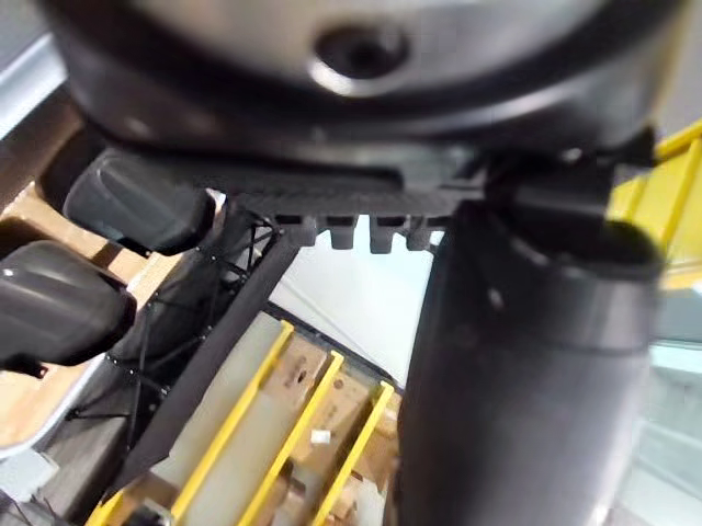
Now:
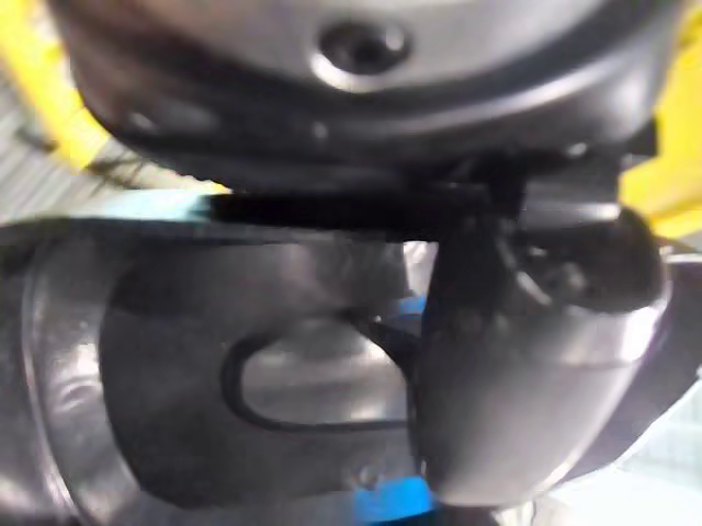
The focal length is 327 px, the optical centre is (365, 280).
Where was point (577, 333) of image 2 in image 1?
moved
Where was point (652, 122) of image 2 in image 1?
on the gripper
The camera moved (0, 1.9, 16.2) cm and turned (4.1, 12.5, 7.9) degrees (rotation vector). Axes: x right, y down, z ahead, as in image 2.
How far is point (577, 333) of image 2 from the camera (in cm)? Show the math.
Match in image 1: it moved, so can't triangulate
Depth by eye: about 4.6 cm
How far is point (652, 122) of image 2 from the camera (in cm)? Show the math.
Match in image 1: it moves with the camera, so can't triangulate
Depth by eye: about 5.1 cm
